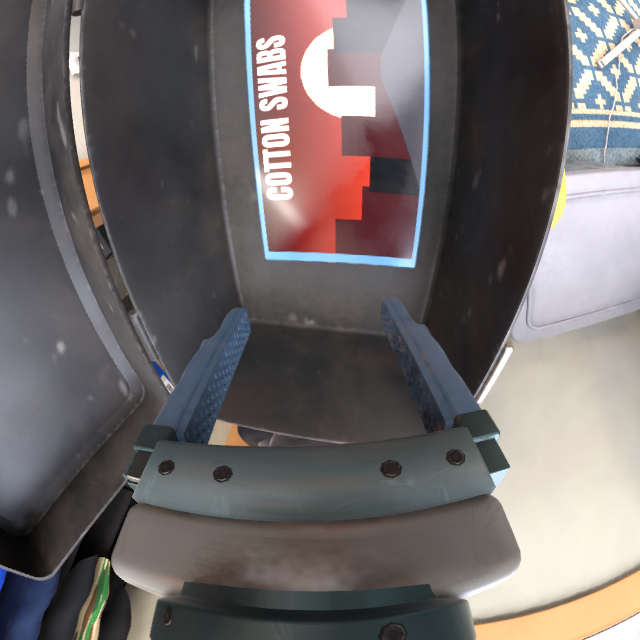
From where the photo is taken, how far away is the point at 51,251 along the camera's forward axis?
0.382ft

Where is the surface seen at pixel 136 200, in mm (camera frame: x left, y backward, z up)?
(106, -127, 69)

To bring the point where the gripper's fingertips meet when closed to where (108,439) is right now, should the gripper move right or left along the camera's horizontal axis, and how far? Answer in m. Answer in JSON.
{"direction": "left", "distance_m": 0.180}

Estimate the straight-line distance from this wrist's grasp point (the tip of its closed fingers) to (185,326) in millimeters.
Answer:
103

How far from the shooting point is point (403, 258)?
16.5 centimetres

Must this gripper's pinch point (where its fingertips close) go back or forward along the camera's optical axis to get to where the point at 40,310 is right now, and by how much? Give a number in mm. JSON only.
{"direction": "back", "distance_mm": 51}

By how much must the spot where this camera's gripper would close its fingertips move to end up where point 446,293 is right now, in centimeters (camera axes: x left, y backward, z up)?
(-10.1, -3.2, 1.7)

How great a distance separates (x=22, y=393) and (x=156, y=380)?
0.357 ft

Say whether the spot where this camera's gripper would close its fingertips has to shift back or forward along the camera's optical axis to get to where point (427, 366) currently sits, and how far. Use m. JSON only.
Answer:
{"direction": "back", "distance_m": 0.069}

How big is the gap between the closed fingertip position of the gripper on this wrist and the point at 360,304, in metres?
0.100

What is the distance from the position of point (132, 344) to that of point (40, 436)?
114 millimetres

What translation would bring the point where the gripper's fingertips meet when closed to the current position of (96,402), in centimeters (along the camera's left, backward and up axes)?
(18.0, -0.2, -7.1)

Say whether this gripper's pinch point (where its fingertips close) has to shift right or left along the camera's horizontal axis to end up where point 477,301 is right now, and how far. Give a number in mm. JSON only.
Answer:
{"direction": "right", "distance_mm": 94}

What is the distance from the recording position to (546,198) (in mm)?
74

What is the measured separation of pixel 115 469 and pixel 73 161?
0.703 feet

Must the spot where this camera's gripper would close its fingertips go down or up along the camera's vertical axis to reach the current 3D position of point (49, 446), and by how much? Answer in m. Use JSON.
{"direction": "down", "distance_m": 0.101}

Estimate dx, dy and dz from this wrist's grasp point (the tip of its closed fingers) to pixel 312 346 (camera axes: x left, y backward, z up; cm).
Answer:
(0.4, -9.8, -2.9)

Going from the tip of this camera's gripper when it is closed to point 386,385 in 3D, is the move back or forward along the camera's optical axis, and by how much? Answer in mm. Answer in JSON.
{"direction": "forward", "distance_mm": 60}

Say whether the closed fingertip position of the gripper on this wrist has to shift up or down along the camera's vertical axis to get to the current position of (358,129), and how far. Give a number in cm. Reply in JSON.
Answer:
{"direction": "up", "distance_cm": 9.8}

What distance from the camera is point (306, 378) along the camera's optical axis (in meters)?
0.237
